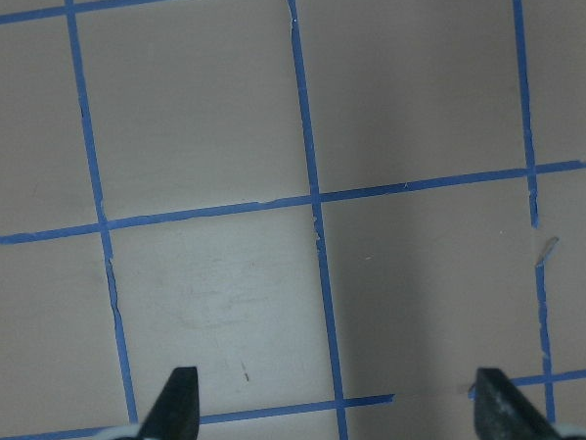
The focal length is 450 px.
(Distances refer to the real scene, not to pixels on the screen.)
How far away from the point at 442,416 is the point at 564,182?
300 mm

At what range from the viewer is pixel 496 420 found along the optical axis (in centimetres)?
12.8

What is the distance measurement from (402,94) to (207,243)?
0.891 ft

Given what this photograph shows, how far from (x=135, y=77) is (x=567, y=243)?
1.687 ft

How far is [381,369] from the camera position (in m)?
0.522

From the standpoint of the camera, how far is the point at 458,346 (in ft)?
1.700

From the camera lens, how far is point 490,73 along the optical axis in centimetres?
49.0

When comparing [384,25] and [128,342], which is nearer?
[384,25]

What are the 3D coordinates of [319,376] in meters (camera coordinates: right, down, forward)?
(0.030, 0.180, 0.524)

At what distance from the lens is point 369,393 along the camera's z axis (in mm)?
525

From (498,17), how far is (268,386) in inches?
19.02

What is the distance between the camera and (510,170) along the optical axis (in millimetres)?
499

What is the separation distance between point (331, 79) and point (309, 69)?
0.086ft

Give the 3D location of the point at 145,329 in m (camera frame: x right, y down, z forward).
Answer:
(-0.169, 0.125, 0.523)

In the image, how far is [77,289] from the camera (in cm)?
52.0

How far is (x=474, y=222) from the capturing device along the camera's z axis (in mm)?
505

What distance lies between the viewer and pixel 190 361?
1.723ft

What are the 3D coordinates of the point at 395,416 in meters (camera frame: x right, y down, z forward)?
(0.119, 0.228, 0.527)

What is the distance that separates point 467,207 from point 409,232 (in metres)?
0.070
